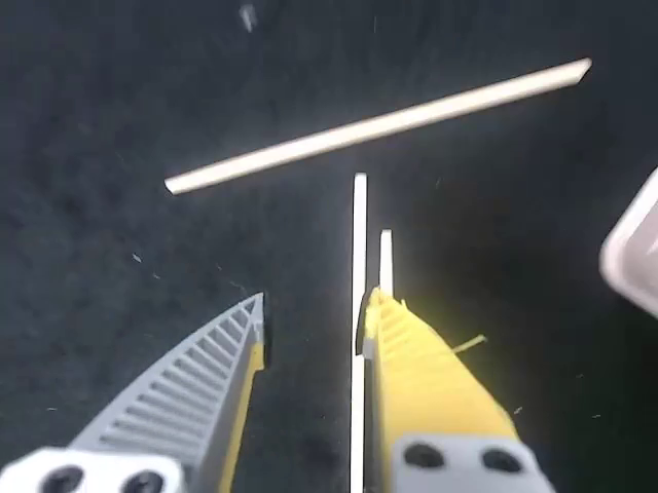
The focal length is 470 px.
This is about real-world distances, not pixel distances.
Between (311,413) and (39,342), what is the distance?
5.32 inches

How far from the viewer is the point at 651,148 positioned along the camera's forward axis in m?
0.213

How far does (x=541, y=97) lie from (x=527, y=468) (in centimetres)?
18.7

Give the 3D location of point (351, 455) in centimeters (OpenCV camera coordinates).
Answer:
(1.6, 10.4, 22.6)

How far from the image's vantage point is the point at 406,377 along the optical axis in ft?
0.310

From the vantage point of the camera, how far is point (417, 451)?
0.077 m

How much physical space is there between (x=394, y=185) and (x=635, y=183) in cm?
11.0

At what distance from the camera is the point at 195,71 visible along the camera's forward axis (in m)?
0.219

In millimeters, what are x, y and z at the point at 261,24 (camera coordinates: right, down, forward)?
(-26, -100, 218)

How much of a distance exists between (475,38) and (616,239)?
114mm

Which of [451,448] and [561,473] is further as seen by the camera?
[561,473]

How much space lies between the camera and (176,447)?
7.8cm

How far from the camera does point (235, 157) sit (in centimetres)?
22.0

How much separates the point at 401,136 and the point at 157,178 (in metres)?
0.116

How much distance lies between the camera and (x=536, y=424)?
227mm

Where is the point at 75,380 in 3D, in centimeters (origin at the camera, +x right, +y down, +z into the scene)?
(-11.7, 6.8, 22.7)

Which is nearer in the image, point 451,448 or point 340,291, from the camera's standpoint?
point 451,448

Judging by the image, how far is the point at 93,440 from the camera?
79mm

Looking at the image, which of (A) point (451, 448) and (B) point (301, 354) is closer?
(A) point (451, 448)

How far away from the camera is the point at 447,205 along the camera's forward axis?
0.717ft

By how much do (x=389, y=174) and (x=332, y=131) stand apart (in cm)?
3.3
